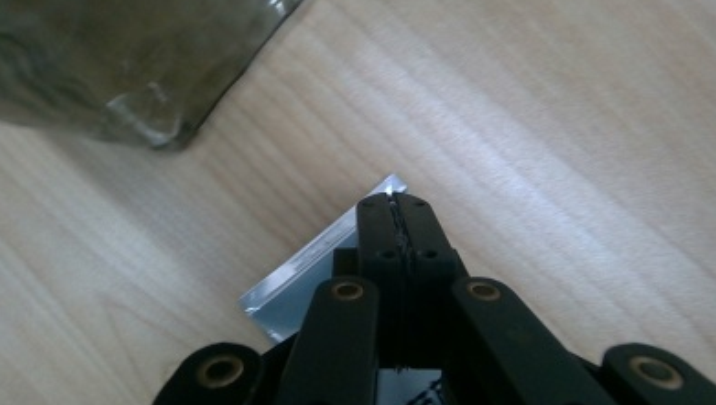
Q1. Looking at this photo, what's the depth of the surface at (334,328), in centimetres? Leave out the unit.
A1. 6.1

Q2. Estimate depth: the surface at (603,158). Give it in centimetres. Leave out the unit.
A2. 11.8

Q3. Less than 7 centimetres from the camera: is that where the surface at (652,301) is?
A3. Nope.

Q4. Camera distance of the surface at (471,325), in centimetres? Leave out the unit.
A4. 6.3

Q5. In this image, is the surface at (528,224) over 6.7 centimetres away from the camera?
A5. Yep.

